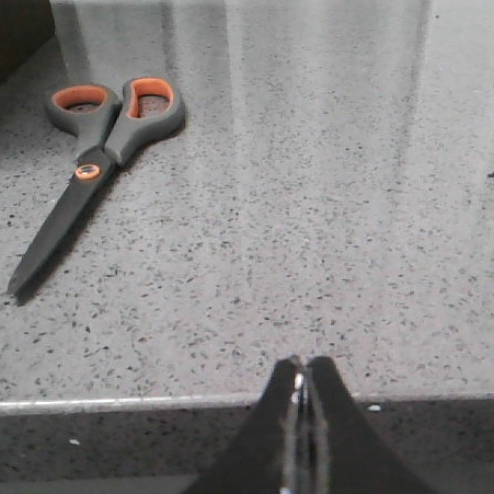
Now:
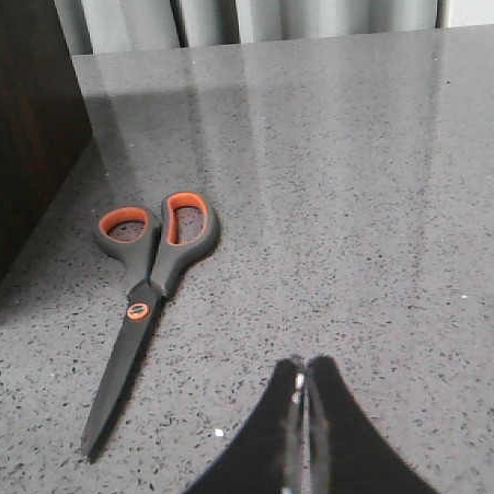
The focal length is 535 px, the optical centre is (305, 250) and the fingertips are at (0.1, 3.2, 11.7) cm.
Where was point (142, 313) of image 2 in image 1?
[92, 173]
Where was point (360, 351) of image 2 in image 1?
[334, 223]
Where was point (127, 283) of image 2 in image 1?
[78, 150]
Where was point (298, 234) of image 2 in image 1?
[273, 125]
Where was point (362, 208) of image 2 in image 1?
[342, 108]
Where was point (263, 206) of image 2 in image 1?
[236, 100]
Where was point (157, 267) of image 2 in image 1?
[113, 137]
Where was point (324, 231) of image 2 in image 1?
[301, 124]
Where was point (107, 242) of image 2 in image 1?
[60, 113]
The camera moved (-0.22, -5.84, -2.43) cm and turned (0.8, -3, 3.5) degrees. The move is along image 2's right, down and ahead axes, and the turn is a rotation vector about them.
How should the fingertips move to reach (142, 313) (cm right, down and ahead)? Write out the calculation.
In image 1: (92, 173)
Lens distortion: small
Corrected for the turn = (92, 173) rotated by (-0.8, 3, -3.5) degrees = (120, 194)
Shift in y = 194 - 313 = -119 px
Pixels from centre = 194 - 250 = -56 px
Depth = (focal length * move down - pixels from centre * move ahead) / shift = (535 * (-5.84) - (-56) * (-2.43)) / (-119) = (-3124.4 - 136.08) / (-119) = -3260.48 / (-119) = 27.4 cm
Right of the camera = (x - centre x) * depth / focal length = (142 - 305) * 27.4 / 535 = -8.3 cm
Down from the camera = (y - centre y) * depth / focal length = (313 - 250) * 27.4 / 535 = 3.2 cm
From the fingertips = (right, down, depth) - fingertips = (-8.3, 3.2, 27.4) - (0.1, 3.2, 11.7) = (-8.4, 0.0, 15.7) cm
Would closing now pinch that exact spot? no
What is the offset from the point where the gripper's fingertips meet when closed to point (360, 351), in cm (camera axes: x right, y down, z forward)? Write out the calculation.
In image 1: (334, 223)
Lens distortion: small
Corrected for the turn = (334, 223) rotated by (-0.8, 3, -3.5) degrees = (361, 228)
Shift in y = 228 - 351 = -123 px
Pixels from centre = 228 - 250 = -22 px
Depth = (focal length * move down - pixels from centre * move ahead) / shift = (535 * (-5.84) - (-22) * (-2.43)) / (-123) = (-3124.4 - 53.46) / (-123) = -3177.86 / (-123) = 25.8 cm
Right of the camera = (x - centre x) * depth / focal length = (360 - 305) * 25.8 / 535 = 2.7 cm
Down from the camera = (y - centre y) * depth / focal length = (351 - 250) * 25.8 / 535 = 4.9 cm
From the fingertips = (right, down, depth) - fingertips = (2.7, 4.9, 25.8) - (0.1, 3.2, 11.7) = (2.6, 1.7, 14.1) cm
Would closing now pinch that exact spot? no
